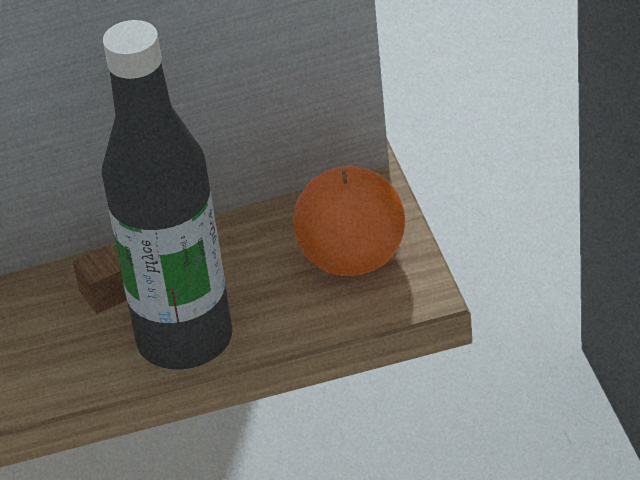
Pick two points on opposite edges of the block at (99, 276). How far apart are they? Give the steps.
True size ≈ 3.6 cm
Opposite edges: (89, 253), (113, 306)
Size in pixels = √((113 − 89)² + (306 − 253)²) = 58 px
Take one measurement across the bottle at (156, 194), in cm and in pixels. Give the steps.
True size ≈ 5.8 cm
Opposite edges: (108, 204), (208, 185)
Size in pixels = √((208 − 108)² + (204 − 185)²) = 102 px
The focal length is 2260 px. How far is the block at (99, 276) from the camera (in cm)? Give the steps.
Depth = focal length × true size / size in pixels = 2260 × 3.6 / 58 = 140.3 cm
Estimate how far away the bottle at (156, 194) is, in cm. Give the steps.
Depth = focal length × true size / size in pixels = 2260 × 5.8 / 102 = 128.5 cm
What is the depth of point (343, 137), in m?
1.461
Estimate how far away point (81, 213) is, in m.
1.432
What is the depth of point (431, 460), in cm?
229.7
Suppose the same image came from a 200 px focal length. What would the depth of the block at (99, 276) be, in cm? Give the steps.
Depth = focal length × true size / size in pixels = 200 × 3.6 / 58 = 12.4 cm
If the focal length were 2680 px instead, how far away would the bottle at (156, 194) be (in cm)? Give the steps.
Depth = focal length × true size / size in pixels = 2680 × 5.8 / 102 = 152.4 cm
